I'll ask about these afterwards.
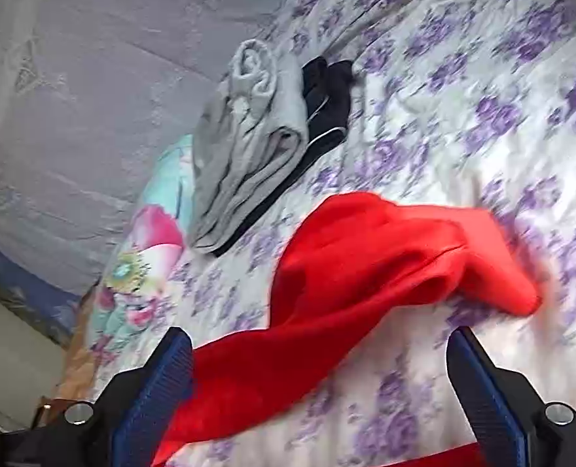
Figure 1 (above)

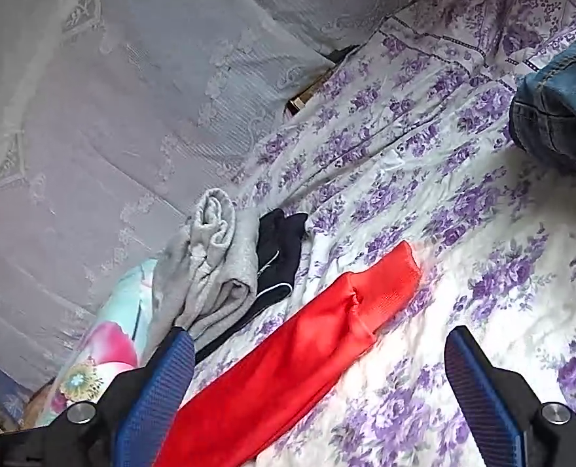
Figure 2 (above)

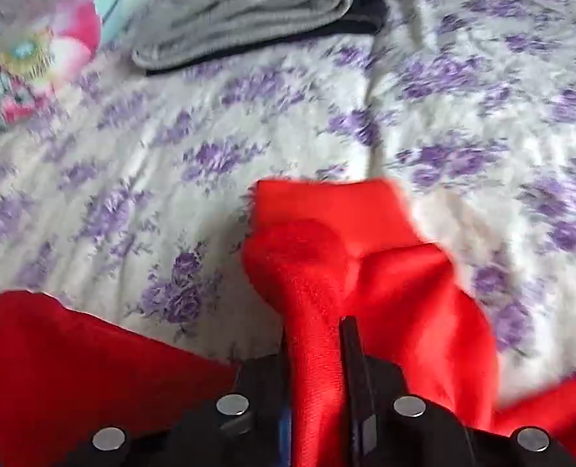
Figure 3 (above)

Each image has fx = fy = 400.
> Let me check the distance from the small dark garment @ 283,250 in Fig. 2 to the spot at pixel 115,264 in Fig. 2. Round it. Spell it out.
sixty-two centimetres
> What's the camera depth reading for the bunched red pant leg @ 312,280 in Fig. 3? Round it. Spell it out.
twelve centimetres
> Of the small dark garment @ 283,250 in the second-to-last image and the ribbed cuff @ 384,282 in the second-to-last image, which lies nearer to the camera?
the ribbed cuff
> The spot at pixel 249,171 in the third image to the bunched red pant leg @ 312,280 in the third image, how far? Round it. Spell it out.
fifteen centimetres
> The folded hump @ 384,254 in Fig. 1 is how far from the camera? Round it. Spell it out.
fifteen centimetres
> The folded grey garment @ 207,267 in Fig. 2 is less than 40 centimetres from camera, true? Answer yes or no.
no
